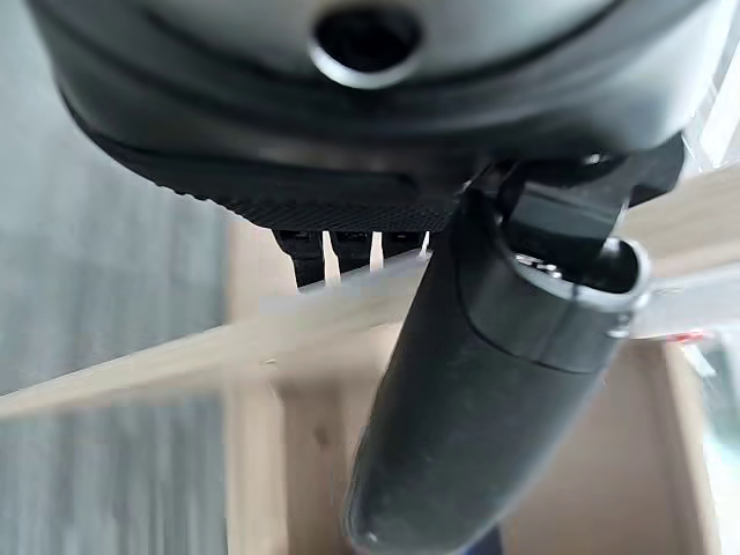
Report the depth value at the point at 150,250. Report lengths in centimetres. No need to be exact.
roughly 71 cm

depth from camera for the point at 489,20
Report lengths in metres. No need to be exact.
roughly 0.04 m

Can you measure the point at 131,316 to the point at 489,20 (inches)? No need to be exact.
roughly 31 in

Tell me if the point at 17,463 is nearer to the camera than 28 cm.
nope

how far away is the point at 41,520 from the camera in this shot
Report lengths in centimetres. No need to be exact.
roughly 50 cm

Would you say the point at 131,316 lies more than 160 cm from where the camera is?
nope

